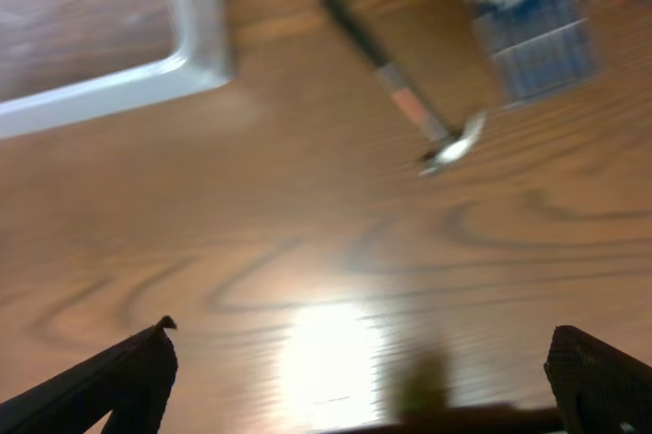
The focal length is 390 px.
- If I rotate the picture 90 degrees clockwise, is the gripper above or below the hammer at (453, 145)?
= above
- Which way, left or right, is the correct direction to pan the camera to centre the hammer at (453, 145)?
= right
